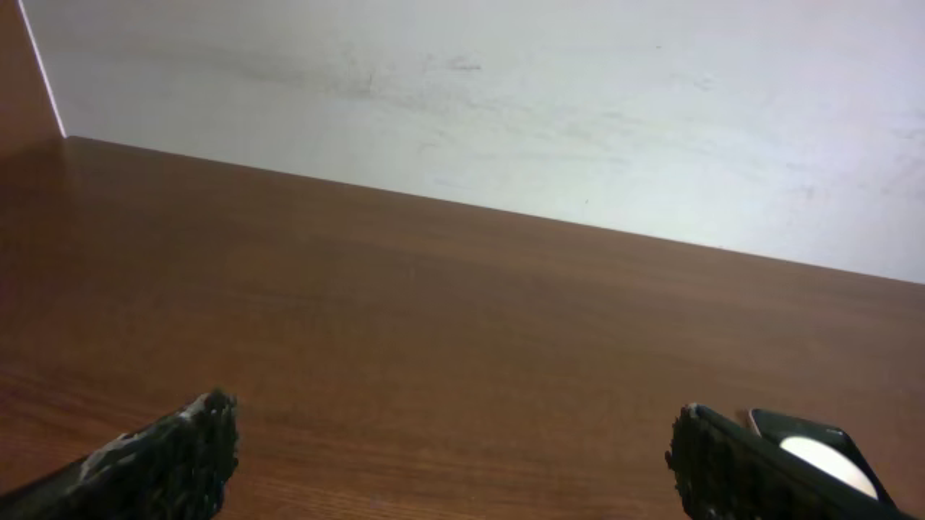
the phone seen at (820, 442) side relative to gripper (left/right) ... right
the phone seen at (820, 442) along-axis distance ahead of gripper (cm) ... 17
